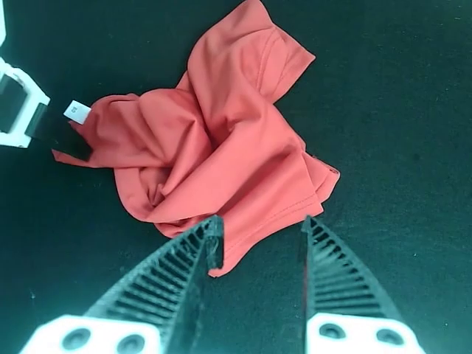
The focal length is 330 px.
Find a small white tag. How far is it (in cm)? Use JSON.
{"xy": [77, 111], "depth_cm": 29.1}
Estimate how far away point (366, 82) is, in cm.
33.6
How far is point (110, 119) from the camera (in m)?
0.280
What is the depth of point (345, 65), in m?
0.338
